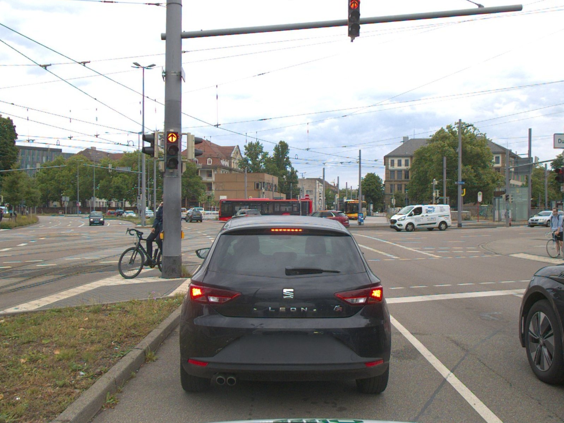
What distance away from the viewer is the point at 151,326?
279 inches

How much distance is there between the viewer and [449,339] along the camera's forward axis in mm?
6995

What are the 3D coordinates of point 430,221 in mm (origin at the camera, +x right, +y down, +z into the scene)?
(11583, 777, 44387)

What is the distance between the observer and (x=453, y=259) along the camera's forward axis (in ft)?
64.6

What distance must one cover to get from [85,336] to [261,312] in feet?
10.2

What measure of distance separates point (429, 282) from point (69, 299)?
24.9 feet

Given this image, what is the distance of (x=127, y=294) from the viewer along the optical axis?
1050 centimetres

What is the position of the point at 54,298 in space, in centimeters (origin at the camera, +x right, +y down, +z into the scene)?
(-402, 146, 1013)

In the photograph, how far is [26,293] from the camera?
11.2 metres

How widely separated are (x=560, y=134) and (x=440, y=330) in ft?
49.8

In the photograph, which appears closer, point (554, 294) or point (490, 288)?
point (554, 294)

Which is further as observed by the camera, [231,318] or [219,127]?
[219,127]

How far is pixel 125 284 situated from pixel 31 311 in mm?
3208

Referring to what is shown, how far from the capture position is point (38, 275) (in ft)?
47.3

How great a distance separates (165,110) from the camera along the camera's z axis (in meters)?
12.9

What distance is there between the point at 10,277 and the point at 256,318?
11.9 meters

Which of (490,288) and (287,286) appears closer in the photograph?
(287,286)

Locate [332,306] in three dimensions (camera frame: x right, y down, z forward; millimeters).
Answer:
(372, 659, 4159)

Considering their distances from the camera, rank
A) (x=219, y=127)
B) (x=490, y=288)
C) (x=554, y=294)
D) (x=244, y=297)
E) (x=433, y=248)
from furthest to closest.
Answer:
1. (x=219, y=127)
2. (x=433, y=248)
3. (x=490, y=288)
4. (x=554, y=294)
5. (x=244, y=297)

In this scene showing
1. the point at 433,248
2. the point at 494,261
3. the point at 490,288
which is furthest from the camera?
the point at 433,248

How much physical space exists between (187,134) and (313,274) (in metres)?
9.40

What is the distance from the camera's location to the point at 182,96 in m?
13.0

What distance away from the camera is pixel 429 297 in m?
10.5
